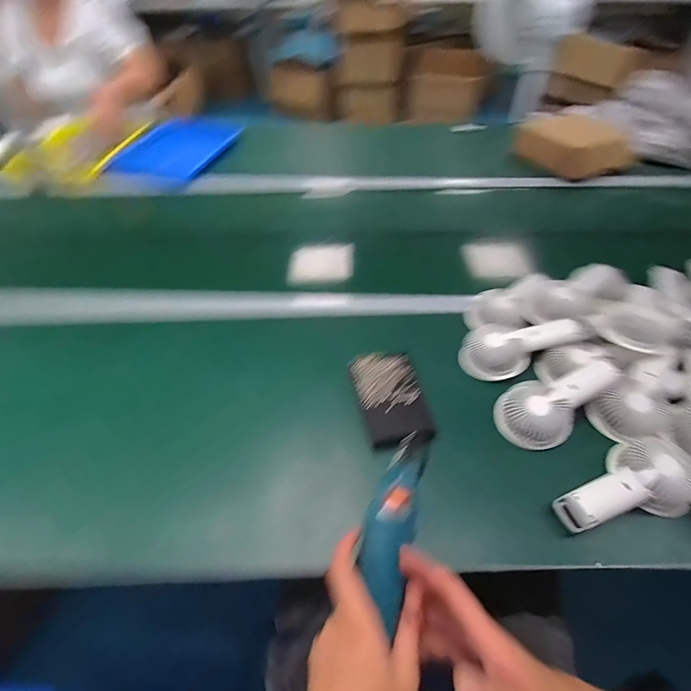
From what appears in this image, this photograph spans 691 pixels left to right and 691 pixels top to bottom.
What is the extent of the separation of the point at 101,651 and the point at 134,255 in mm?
870

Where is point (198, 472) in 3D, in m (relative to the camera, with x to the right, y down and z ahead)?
(-0.261, 0.225, 0.676)

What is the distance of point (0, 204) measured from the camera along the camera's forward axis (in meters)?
0.874

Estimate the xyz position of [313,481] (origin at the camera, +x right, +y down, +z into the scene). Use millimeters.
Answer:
(-58, 245, 687)

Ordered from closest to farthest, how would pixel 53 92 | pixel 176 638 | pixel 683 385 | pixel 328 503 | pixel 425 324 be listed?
pixel 683 385
pixel 328 503
pixel 425 324
pixel 176 638
pixel 53 92

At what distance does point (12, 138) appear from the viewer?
1051 mm

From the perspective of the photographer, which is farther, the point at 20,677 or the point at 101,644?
the point at 101,644

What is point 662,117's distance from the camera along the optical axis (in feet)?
3.676

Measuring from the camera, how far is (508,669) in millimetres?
273

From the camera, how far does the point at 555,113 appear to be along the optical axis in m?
1.884

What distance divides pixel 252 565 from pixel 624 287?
792 mm

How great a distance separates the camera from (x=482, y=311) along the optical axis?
66.0 cm

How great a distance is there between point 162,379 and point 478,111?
7.107 feet

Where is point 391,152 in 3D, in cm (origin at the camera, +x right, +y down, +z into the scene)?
(20.0, -85.4, 169.3)

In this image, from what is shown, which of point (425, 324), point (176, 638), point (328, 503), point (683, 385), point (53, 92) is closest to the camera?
point (683, 385)

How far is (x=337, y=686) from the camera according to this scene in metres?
0.259

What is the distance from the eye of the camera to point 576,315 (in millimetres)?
617

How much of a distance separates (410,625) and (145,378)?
568 mm

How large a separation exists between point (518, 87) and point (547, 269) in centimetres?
74.7

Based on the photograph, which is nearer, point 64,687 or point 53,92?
point 64,687

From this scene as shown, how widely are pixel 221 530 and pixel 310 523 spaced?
153 millimetres

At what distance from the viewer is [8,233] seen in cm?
86.6
